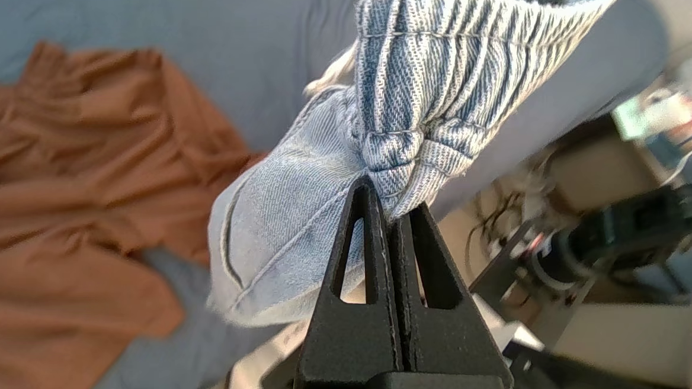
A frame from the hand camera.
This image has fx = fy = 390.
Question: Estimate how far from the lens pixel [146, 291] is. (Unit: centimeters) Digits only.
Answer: 51.7

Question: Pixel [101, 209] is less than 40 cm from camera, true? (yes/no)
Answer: No.

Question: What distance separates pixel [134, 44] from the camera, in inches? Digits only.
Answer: 25.4

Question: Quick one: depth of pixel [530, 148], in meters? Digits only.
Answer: 0.859

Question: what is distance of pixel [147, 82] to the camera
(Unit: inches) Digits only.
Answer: 24.0

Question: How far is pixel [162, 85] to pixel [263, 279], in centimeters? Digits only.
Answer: 55.3

